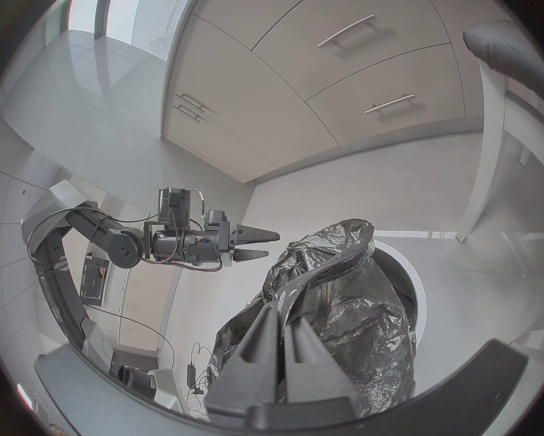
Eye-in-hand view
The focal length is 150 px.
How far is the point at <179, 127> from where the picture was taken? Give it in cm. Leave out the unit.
67.6
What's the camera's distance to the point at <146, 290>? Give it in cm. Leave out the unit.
170.4
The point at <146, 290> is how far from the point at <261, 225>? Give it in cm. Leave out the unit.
212.8
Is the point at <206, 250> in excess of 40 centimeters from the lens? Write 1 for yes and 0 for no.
0
